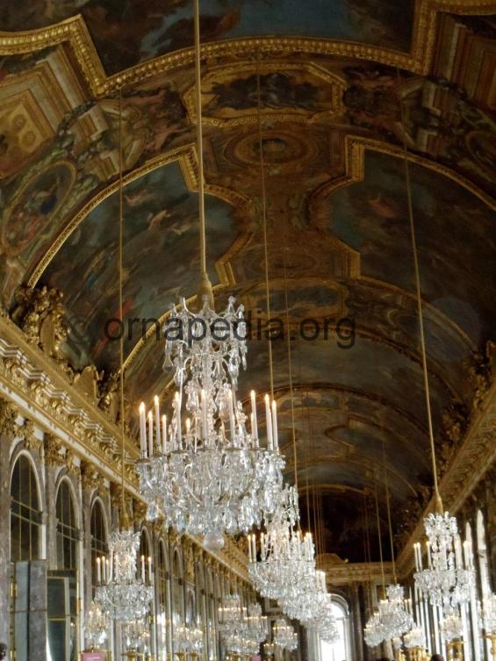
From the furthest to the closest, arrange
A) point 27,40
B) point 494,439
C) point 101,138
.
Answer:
point 494,439, point 101,138, point 27,40

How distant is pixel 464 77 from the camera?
13.6 m

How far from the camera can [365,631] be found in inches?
1548

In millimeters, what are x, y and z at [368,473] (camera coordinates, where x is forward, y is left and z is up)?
(42531, -5241, -6236)

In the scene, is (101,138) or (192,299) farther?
(192,299)

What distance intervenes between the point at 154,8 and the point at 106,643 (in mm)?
12325

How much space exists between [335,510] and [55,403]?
3387 cm

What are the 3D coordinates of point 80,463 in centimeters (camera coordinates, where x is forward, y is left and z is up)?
(1930, 332, -262)

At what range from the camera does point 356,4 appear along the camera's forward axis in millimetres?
12820

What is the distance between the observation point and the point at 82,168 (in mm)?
15625

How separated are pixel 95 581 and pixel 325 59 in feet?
36.0

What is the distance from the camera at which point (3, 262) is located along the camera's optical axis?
15148 millimetres

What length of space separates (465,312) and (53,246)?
8873 mm

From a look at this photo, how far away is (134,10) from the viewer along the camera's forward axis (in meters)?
12.7

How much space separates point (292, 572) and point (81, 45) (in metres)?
8.09

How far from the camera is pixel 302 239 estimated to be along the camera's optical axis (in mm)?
20766

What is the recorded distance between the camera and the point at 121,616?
47.0ft

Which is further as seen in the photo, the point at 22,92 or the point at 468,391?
the point at 468,391

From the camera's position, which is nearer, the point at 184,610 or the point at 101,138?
the point at 101,138

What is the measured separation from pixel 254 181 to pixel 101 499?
7483mm

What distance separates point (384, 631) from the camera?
29812 millimetres

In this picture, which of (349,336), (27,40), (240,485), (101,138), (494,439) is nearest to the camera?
(240,485)

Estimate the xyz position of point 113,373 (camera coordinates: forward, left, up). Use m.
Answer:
(21.25, 2.92, -0.94)
